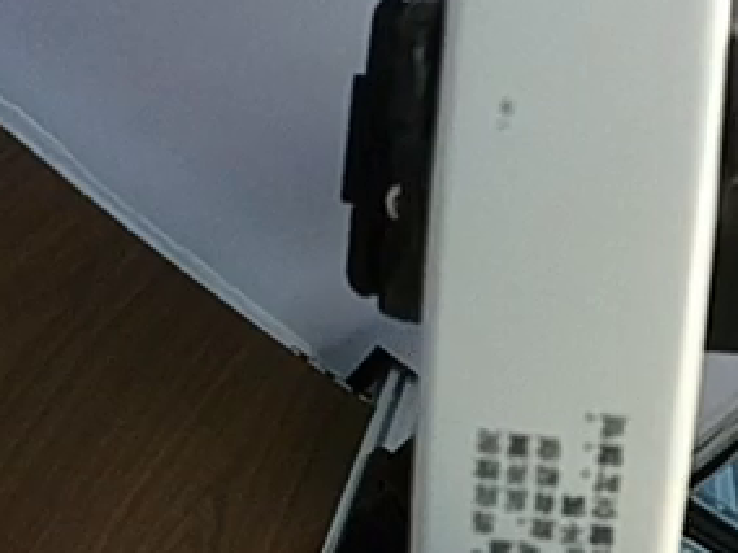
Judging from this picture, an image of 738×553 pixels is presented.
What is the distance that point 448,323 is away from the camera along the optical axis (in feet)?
0.280

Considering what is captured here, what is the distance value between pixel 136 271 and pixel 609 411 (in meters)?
0.700

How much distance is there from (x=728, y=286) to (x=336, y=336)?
2.369 feet

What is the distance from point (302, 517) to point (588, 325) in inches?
24.19

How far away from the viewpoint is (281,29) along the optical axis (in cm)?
71.0

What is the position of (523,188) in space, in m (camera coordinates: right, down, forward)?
(0.015, -0.008, 0.082)

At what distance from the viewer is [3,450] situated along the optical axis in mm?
555

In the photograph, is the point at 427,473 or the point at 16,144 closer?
the point at 427,473

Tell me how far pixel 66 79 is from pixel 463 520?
78.7 centimetres

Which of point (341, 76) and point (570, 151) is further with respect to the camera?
point (341, 76)

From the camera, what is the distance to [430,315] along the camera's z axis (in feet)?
0.283

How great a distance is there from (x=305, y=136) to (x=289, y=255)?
119mm

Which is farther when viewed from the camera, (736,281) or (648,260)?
(736,281)

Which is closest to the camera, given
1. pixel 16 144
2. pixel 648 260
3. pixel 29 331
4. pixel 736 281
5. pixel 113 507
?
pixel 648 260

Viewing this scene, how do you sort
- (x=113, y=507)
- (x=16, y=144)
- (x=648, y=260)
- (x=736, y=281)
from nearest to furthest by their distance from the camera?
1. (x=648, y=260)
2. (x=736, y=281)
3. (x=113, y=507)
4. (x=16, y=144)

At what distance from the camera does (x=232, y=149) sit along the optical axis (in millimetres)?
774

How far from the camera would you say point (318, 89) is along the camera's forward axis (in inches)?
28.57

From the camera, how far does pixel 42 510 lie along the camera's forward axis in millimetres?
543

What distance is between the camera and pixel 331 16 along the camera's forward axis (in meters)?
0.694

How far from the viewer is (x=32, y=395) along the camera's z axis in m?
0.598

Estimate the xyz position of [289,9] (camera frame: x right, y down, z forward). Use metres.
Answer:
(-0.070, -0.217, 0.699)

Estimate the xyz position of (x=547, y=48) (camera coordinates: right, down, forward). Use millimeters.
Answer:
(17, -22, 80)
